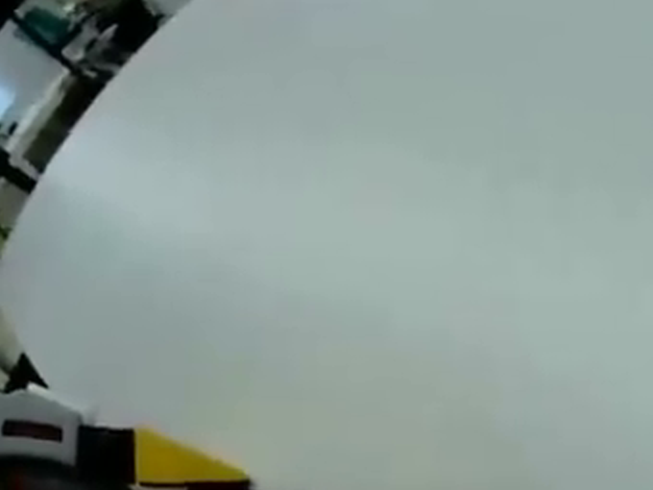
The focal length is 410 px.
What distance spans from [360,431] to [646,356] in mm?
108

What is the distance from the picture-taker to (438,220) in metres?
0.169

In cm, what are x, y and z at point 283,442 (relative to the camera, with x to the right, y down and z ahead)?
(-1.8, 7.7, 14.7)

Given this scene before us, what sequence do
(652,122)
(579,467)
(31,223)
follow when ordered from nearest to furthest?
(579,467), (652,122), (31,223)

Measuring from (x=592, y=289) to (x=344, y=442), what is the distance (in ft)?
0.355

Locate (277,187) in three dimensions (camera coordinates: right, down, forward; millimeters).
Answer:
(-28, -34, 231)

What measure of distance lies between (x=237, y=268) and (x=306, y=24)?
274 mm

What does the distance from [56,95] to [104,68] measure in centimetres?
31.2

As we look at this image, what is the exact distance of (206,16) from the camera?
0.592 m

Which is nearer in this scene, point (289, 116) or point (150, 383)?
point (150, 383)

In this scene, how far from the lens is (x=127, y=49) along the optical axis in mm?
1959

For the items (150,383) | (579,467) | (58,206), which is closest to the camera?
(579,467)

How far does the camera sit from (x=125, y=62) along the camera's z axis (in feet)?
6.491

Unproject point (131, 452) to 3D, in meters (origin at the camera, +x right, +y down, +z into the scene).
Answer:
(-0.072, 0.070, 0.120)

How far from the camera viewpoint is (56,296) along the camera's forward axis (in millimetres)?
326

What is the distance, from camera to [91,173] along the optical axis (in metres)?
0.438

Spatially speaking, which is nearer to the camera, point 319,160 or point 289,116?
point 319,160

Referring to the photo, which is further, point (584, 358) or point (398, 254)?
point (398, 254)

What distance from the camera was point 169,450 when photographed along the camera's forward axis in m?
0.128

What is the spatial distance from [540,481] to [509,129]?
0.506ft

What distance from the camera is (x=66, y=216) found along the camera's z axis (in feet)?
1.371

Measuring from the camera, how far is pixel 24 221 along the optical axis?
0.563 metres

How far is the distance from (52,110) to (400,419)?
88.89 inches
